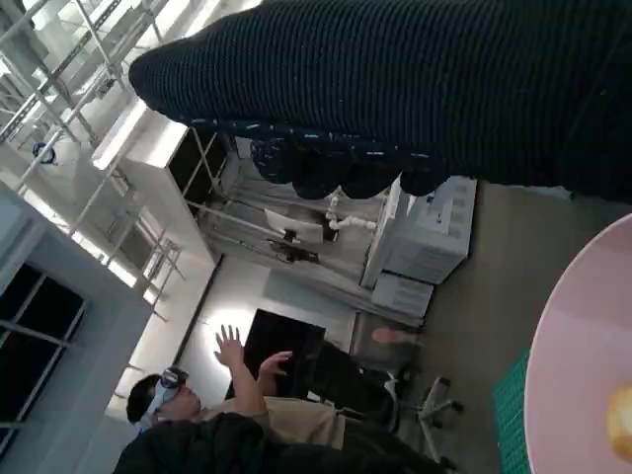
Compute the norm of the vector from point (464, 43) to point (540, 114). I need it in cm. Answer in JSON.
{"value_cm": 2.0}
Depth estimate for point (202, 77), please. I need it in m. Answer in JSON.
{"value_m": 0.096}
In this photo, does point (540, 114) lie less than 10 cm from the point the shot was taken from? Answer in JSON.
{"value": true}
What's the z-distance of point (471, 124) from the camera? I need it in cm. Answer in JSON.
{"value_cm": 8.2}
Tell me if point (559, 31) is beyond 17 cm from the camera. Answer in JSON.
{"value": false}
